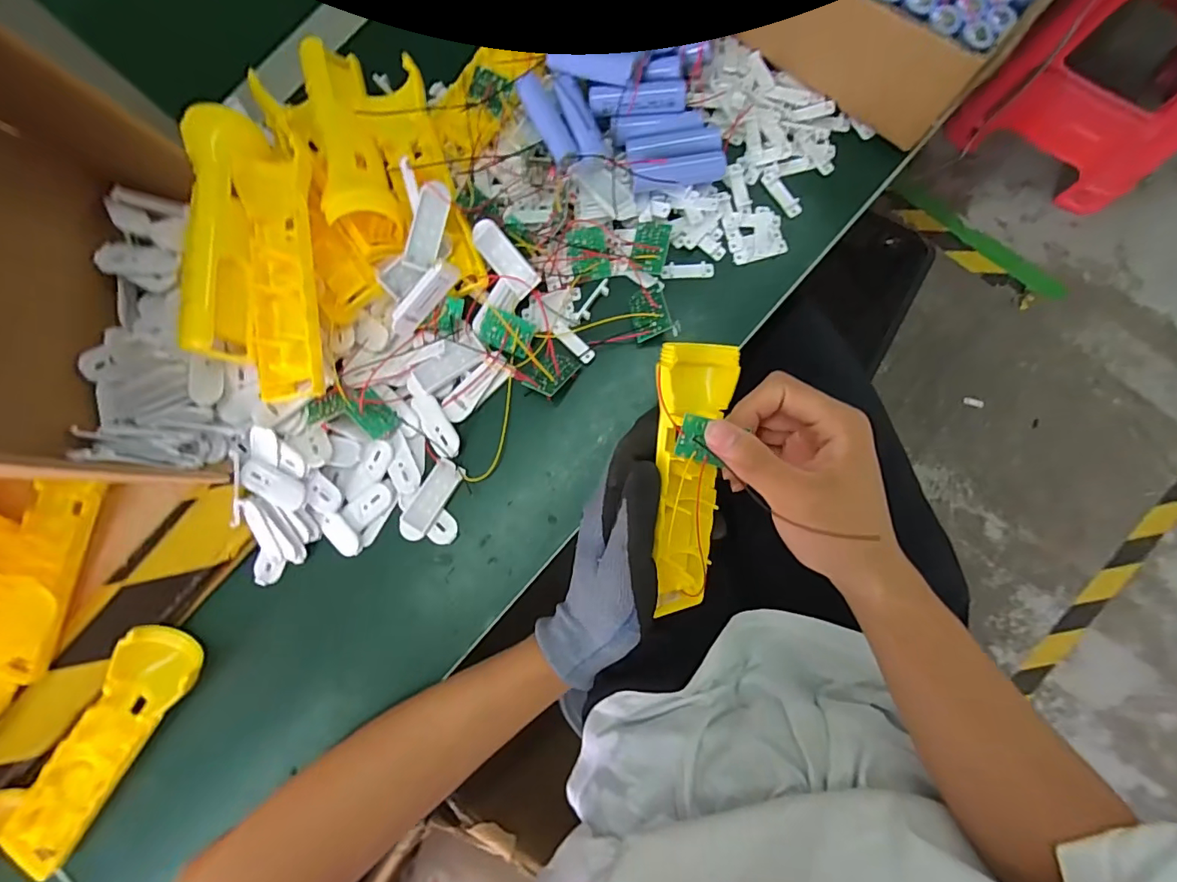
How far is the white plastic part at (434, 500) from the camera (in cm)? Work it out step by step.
Endpoints: (454, 464), (404, 538)
True size ≈ 6.1 cm
Apparent size = √((454 − 404)² + (538 − 464)²) = 89 px
Focal length ≈ 510 px
Depth = focal length × true size ÷ apparent size = 510 × 6.1 ÷ 89 = 35.0 cm
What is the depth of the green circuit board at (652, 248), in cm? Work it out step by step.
Endpoints: (656, 221), (645, 271)
True size ≈ 3.5 cm
Apparent size = √((656 − 645)² + (271 − 221)²) = 51 px
Depth = focal length × true size ÷ apparent size = 510 × 3.5 ÷ 51 = 35.0 cm
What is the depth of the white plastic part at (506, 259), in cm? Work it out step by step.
Endpoints: (475, 224), (531, 290)
True size ≈ 5.9 cm
Apparent size = √((531 − 475)² + (290 − 224)²) = 87 px
Depth = focal length × true size ÷ apparent size = 510 × 5.9 ÷ 87 = 34.6 cm
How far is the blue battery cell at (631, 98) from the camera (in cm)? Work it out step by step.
Endpoints: (588, 101), (686, 95)
True size ≈ 6.7 cm
Apparent size = √((686 − 588)² + (101 − 95)²) = 98 px
Depth = focal length × true size ÷ apparent size = 510 × 6.7 ÷ 98 = 34.9 cm
